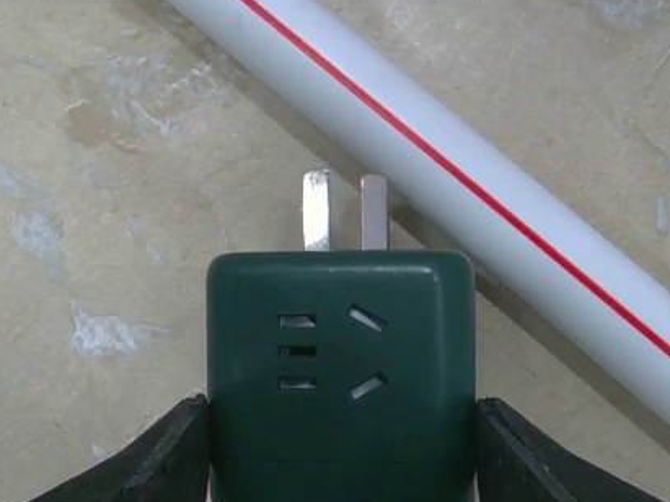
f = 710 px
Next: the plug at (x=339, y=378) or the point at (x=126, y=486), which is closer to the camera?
the point at (x=126, y=486)
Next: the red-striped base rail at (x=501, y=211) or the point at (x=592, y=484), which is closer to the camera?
the point at (x=592, y=484)
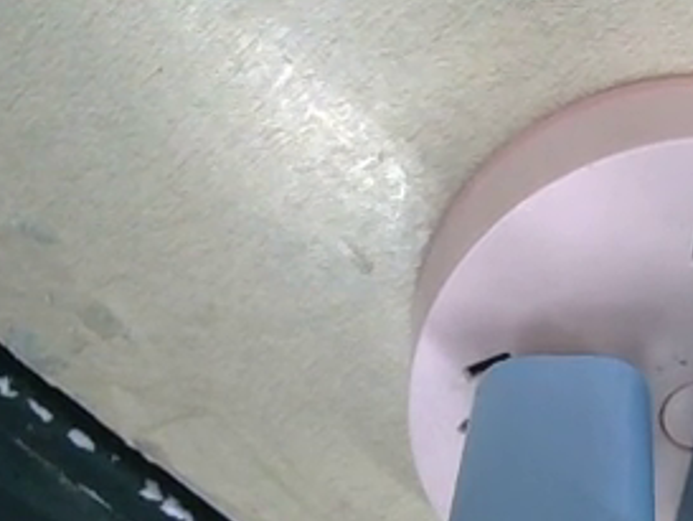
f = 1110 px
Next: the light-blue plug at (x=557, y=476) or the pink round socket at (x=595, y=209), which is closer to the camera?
the light-blue plug
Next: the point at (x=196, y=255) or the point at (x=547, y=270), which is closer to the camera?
the point at (x=547, y=270)
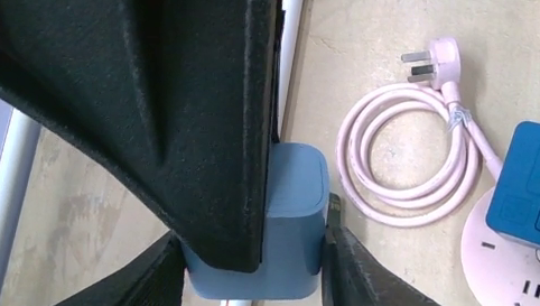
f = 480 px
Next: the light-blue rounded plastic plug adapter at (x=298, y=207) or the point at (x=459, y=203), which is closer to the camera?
the light-blue rounded plastic plug adapter at (x=298, y=207)
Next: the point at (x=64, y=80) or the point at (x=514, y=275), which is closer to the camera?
the point at (x=64, y=80)
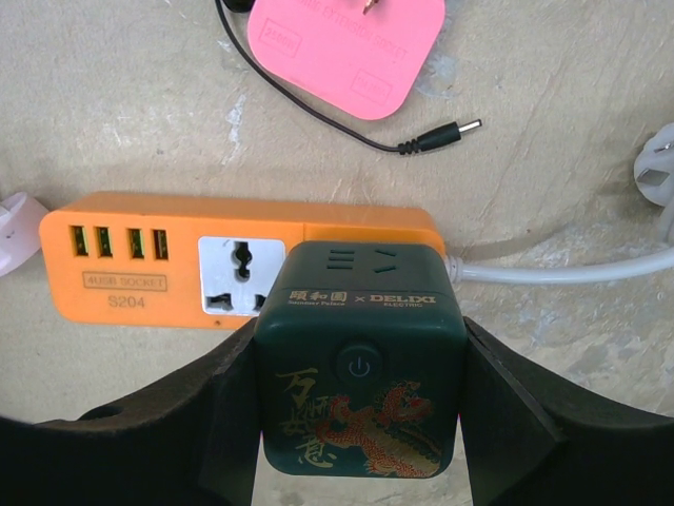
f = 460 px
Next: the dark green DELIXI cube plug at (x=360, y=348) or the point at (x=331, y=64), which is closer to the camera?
the dark green DELIXI cube plug at (x=360, y=348)
